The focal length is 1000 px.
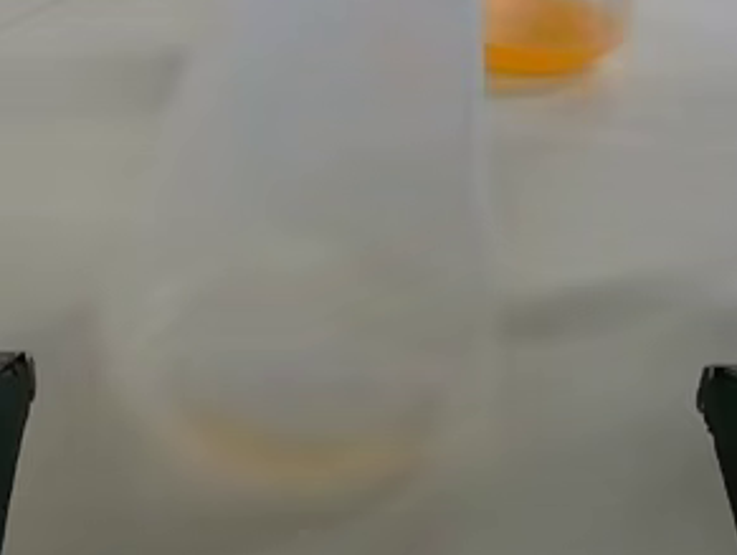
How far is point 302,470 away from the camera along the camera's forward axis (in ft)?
0.694

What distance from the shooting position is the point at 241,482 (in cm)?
20.6

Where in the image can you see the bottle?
[350,125]

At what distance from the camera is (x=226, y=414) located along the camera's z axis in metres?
0.216

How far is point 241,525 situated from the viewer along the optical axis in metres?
0.198

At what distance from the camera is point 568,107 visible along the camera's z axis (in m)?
0.405
